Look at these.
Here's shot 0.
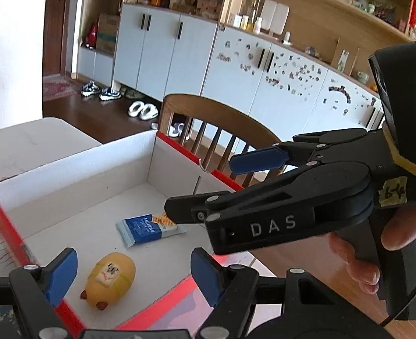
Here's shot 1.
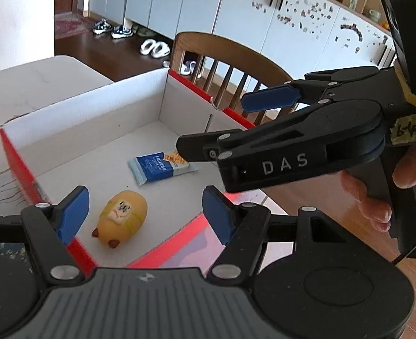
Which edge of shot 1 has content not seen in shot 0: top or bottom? bottom
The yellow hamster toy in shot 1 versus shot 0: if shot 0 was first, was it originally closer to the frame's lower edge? yes
